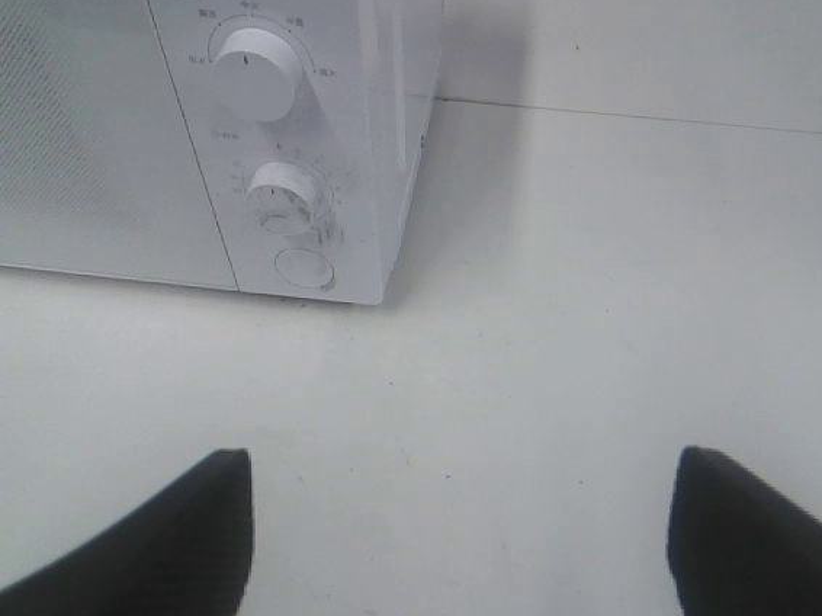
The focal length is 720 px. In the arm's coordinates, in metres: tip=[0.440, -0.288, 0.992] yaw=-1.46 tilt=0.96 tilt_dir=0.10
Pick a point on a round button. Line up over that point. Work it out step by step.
Round button: at (302, 266)
Where the gripper would land: below the image
Gap right in the image ≈ -0.084 m
Gap up in the image ≈ 0.227 m
Image right, in the arm's axes = (cos(yaw), sin(yaw)) = (cos(-1.46), sin(-1.46)) = (0.111, -0.994)
Image up, in the arm's axes = (-sin(yaw), cos(yaw)) = (0.994, 0.111)
Move = gap right · image right + gap up · image up = -0.084 · (0.111, -0.994) + 0.227 · (0.994, 0.111) = (0.216, 0.109) m
New position = tip + move = (0.440, -0.288) + (0.216, 0.109) = (0.656, -0.179) m
Distance to move = √(0.216² + 0.109²) = 0.242 m
Lined up to begin with (within 0.02 m)? 0.242 ≥ 0.02, so no
